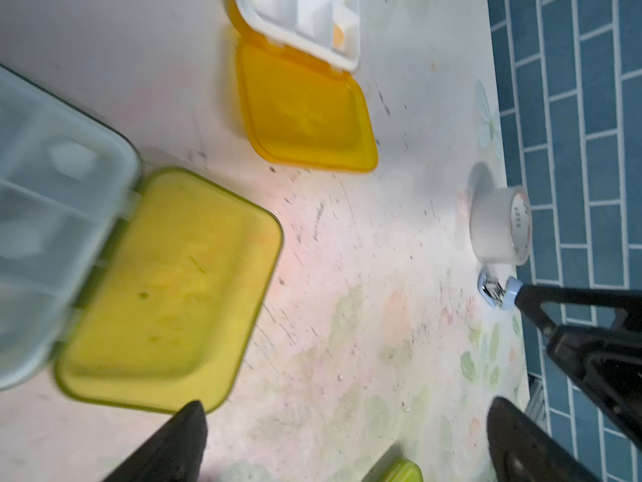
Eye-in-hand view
[request] To get to the yellow-green lid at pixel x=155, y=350, must the tape roll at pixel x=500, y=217 move right or left in the picture? Return JSON.
[reply] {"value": "left"}
[request] Judging by depth from the camera, is the yellow-green lid closer or farther than the tape roll? Return JSON.
[reply] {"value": "closer"}
[request] Which direction in the image, down or up, should the tape roll be moved toward the yellow-green lid? Return JSON.
[reply] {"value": "down"}
